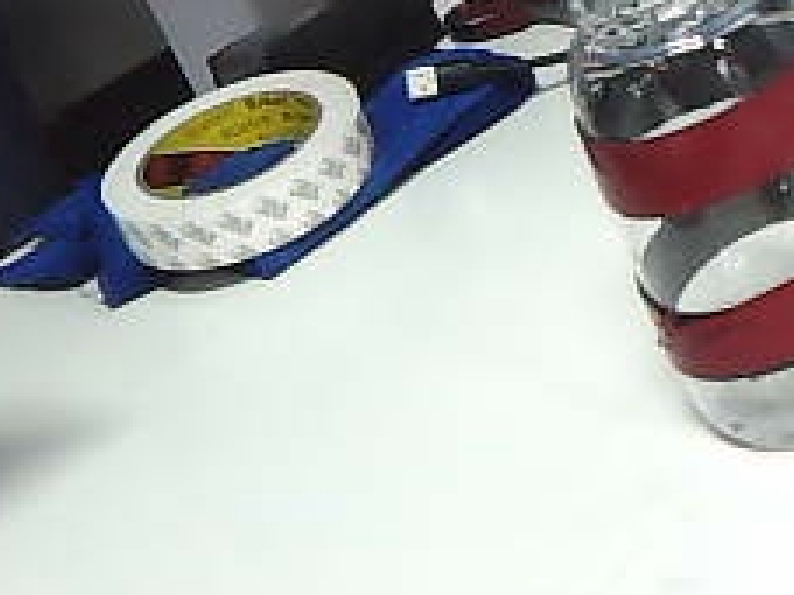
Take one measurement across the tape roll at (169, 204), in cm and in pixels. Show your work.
Physical size ≈ 11.0 cm
Opposite edges: (119, 225), (362, 117)
Size in the image = √((362 − 119)² + (225 − 117)²) = 266 px
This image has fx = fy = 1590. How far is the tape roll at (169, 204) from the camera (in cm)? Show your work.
Distance = focal length × physical size ÷ size in the image = 1590 × 11.0 ÷ 266 = 65.8 cm
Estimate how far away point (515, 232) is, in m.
0.585
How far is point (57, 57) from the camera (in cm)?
399.9
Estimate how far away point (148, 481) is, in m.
0.539
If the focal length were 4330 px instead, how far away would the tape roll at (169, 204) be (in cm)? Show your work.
Distance = focal length × physical size ÷ size in the image = 4330 × 11.0 ÷ 266 = 179.1 cm
